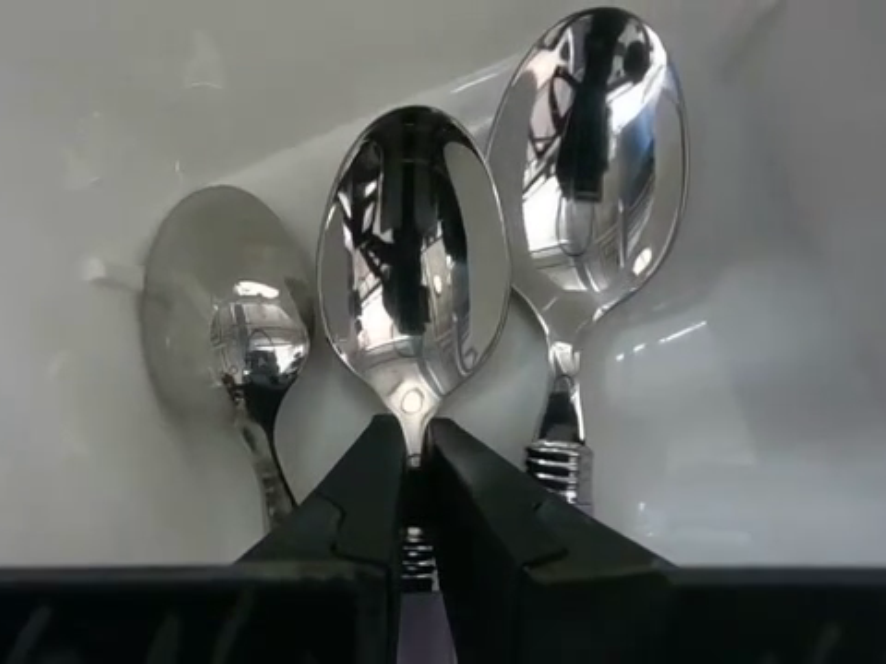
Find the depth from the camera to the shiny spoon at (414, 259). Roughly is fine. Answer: 0.11 meters.
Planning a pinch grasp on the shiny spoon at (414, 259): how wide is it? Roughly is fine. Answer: About 0.04 meters across.
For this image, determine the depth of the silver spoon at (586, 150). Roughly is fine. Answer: About 0.11 meters from the camera.
